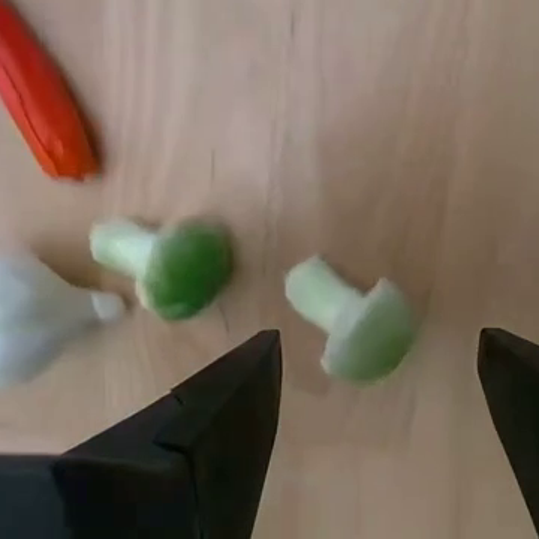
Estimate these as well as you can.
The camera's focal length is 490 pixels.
[request] Which side of the gripper, right or left, faces away from the red pepper at 32,90 in the camera image?
a. right b. left
[reply] a
[request] For 'the gripper does not have the white garlic on its ___ side' to be inaccurate in the camera view, which word goes in the blank, left or right?
a. right b. left
[reply] b
[request] From the camera's view, does the white garlic add to the count of things on the gripper's right side?
a. yes b. no
[reply] b
